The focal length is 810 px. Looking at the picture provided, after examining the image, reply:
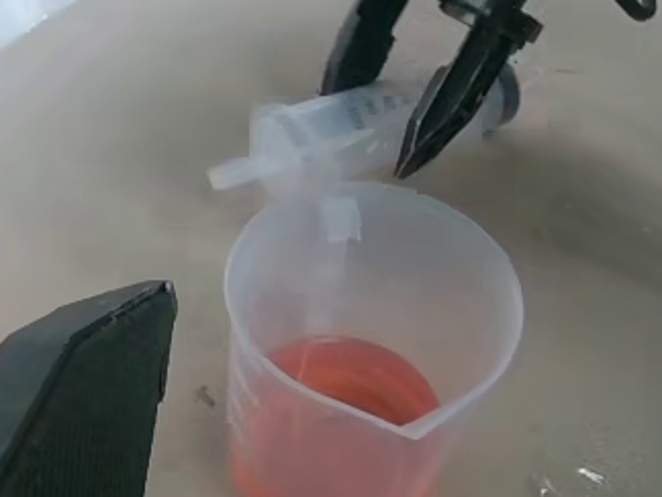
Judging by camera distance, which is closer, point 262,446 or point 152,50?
point 262,446

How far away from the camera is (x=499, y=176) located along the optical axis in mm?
359

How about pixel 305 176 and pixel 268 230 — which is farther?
pixel 305 176

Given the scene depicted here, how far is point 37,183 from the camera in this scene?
31.4 cm

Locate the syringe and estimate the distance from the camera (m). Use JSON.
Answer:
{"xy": [311, 138], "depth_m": 0.318}

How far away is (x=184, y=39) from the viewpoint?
1.310 feet

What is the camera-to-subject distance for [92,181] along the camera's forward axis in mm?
319

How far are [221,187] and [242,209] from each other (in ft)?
0.047

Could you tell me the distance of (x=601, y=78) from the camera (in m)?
0.437

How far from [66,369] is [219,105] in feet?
0.995

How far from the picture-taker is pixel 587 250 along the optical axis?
13.17 inches

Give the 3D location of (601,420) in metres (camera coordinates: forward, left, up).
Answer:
(0.274, -0.094, -0.059)

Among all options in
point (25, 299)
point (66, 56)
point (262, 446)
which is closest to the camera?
point (262, 446)

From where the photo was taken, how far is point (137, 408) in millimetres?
86

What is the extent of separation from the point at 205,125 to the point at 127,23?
0.087 meters

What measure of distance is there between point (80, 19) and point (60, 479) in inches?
14.50

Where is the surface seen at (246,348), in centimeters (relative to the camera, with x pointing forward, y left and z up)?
(18.3, 1.8, -2.2)

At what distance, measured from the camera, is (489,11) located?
28.5cm
